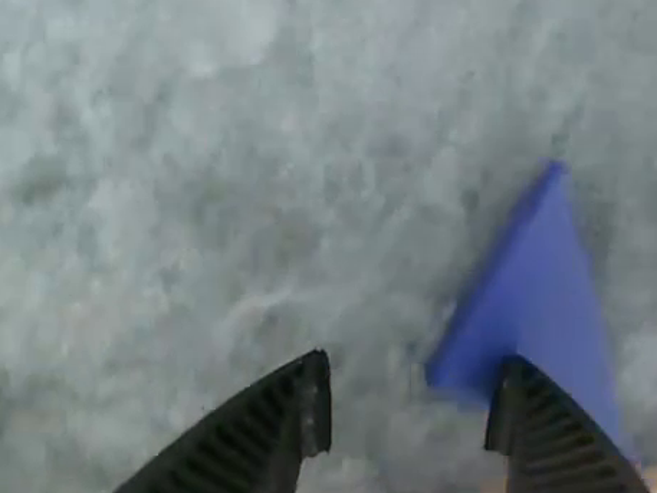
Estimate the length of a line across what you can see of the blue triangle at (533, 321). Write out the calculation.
Actual span ≈ 3.5 cm
Edge pixels: (442, 339), (600, 308)
Span in pixels = √((600 - 442)² + (339 - 308)²) = 161 px
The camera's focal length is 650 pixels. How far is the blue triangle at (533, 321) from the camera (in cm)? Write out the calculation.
Depth = focal length × actual span / span in pixels = 650 × 3.5 / 161 = 14.1 cm
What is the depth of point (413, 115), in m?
0.133
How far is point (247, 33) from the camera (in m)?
0.127
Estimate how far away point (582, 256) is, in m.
0.141
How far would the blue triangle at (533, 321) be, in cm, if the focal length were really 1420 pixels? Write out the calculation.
Depth = focal length × actual span / span in pixels = 1420 × 3.5 / 161 = 30.9 cm
